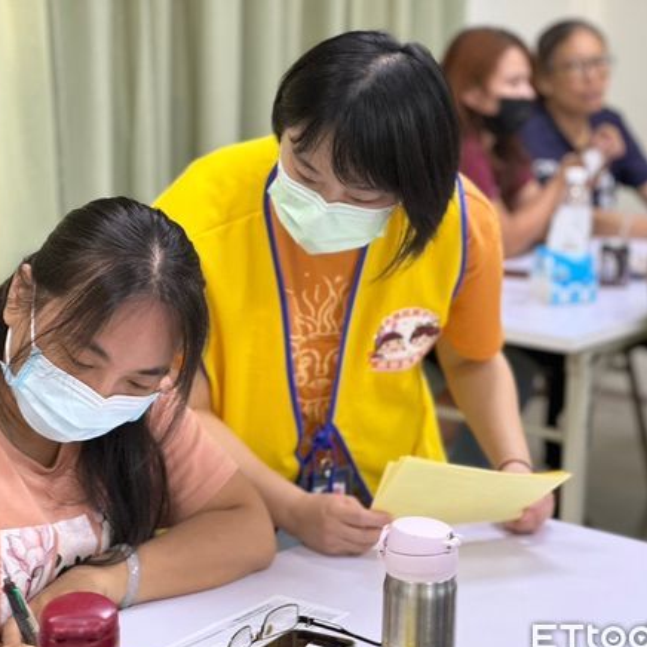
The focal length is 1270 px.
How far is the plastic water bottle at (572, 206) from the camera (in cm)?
306.1
